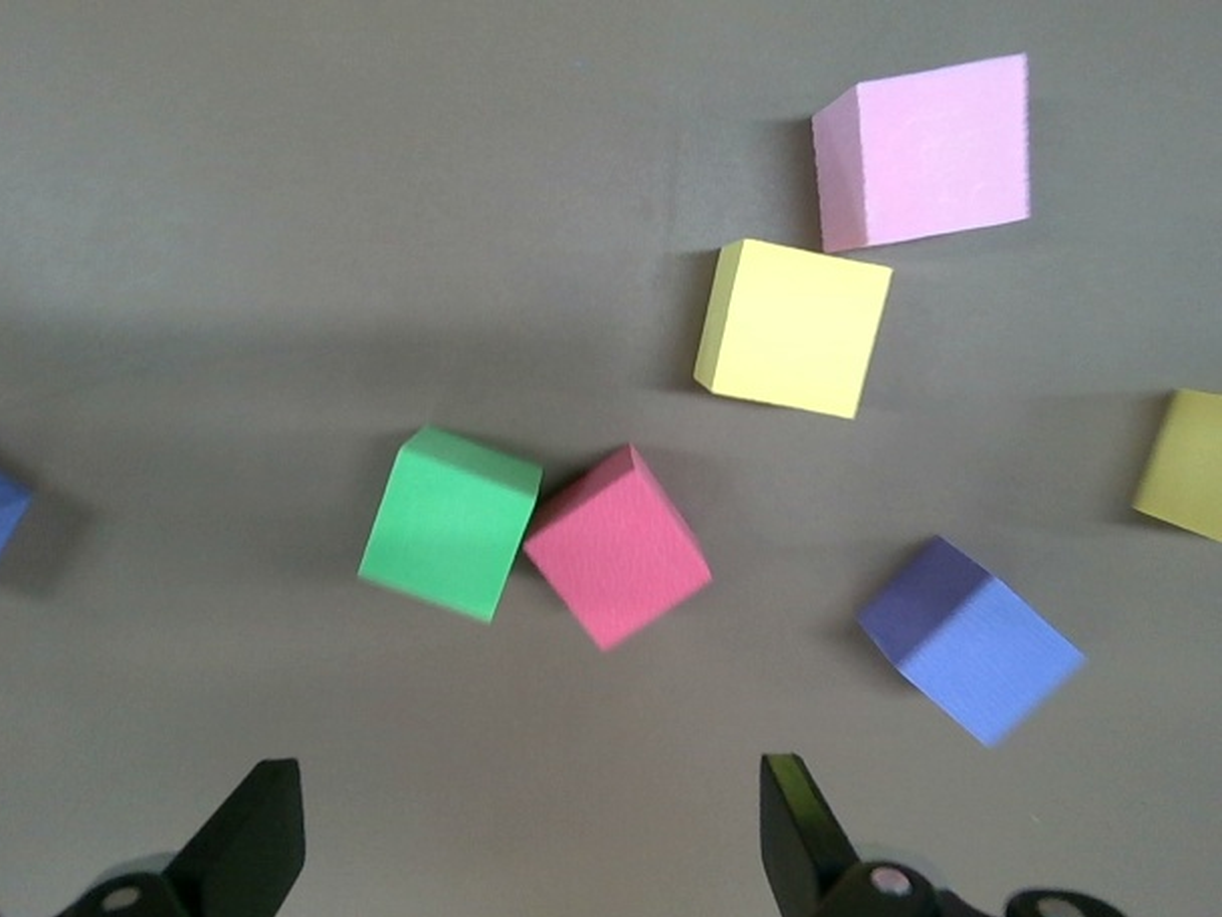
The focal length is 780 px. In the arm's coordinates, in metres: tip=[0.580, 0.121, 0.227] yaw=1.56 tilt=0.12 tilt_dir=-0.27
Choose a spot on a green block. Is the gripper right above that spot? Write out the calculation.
Green block: at (461, 497)
Going straight down, the gripper lands at: (566, 532)
Gap right in the picture ~ -0.043 m
Gap up in the picture ~ 0.018 m
Picture right, in the arm's axes = (cos(yaw), sin(yaw)) = (cos(1.56), sin(1.56)) = (0.011, 1.000)
Picture up, in the arm's axes = (-sin(yaw), cos(yaw)) = (-1.000, 0.011)
Move = gap right * picture right + gap up * picture up = -0.043 * (0.011, 1.000) + 0.018 * (-1.000, 0.011) = (-0.018, -0.043) m
Target = tip + move = (0.580, 0.121) + (-0.018, -0.043) = (0.562, 0.078) m
Distance to move = sqrt((-0.018)**2 + (-0.043)**2) = 0.047 m
Lined up (within 0.02 m)? 0.047 >= 0.02, so no
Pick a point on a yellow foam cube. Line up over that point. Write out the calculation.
Yellow foam cube: at (790, 326)
Going straight down, the gripper lands at: (566, 532)
Gap right in the picture ~ 0.092 m
Gap up in the picture ~ 0.086 m
Picture right, in the arm's axes = (cos(yaw), sin(yaw)) = (cos(1.56), sin(1.56)) = (0.011, 1.000)
Picture up, in the arm's axes = (-sin(yaw), cos(yaw)) = (-1.000, 0.011)
Move = gap right * picture right + gap up * picture up = 0.092 * (0.011, 1.000) + 0.086 * (-1.000, 0.011) = (-0.085, 0.093) m
Target = tip + move = (0.580, 0.121) + (-0.085, 0.093) = (0.495, 0.214) m
Distance to move = sqrt((-0.085)**2 + 0.093**2) = 0.126 m
Lined up before moving (within 0.02 m)? 0.126 >= 0.02, so no
